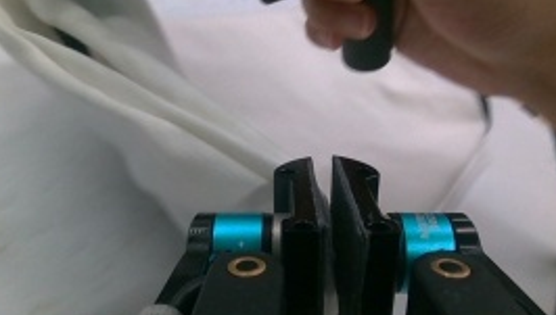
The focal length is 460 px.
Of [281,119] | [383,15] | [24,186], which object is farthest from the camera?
[281,119]

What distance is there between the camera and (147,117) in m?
0.138

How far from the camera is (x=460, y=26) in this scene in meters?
0.169

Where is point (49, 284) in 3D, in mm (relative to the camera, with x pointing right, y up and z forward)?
(-76, -42, 148)

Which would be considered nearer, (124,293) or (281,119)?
(124,293)

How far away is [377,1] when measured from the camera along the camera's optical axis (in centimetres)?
19.1

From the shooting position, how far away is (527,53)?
178 mm

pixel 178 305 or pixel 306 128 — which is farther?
pixel 306 128

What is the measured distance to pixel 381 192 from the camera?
0.862ft

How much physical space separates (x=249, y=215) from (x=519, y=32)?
135mm

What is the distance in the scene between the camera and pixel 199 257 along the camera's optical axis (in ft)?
0.281

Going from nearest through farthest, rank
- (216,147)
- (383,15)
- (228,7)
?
(216,147) < (383,15) < (228,7)

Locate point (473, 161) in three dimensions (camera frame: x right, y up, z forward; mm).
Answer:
(149, -3, 345)

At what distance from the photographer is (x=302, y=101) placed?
29.9cm

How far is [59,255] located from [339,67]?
0.259 m

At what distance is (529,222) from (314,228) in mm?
290

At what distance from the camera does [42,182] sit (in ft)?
0.575

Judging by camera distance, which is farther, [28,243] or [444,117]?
[444,117]

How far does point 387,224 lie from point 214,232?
3.3 cm

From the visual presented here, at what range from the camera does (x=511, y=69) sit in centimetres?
18.9

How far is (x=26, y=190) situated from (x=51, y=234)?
0.022 meters

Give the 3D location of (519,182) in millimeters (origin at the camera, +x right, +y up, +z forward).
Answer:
(190, -20, 354)

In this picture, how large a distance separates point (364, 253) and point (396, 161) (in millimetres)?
222
